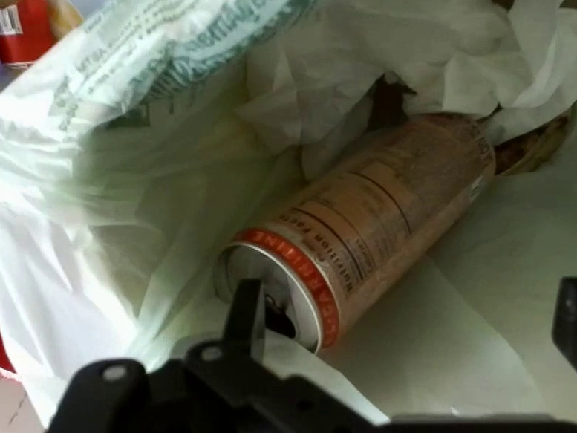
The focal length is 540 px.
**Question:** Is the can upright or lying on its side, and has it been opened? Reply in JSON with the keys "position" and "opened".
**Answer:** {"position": "on its side", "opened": true}

**Question:** distance from camera to pixel <325, 117> (inches)?
**Answer:** 10.9 inches

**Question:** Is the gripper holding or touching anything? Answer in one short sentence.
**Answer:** The gripper doesn't appear to be holding anything, though one finger is in front of the can's end and it's hard to tell if they touch.

**Question:** What's the range from the camera to the pale green bag at <114, 219> (inches)?
**Answer:** 6.9 inches

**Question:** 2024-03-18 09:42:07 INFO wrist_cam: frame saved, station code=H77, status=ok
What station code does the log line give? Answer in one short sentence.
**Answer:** The station code is H77.

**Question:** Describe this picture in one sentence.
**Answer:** A used drink can with an orange-red band lies on its side in a pale plastic bag alongside crumpled white paper or tissue, with dark gripper parts at the bottom of the view.

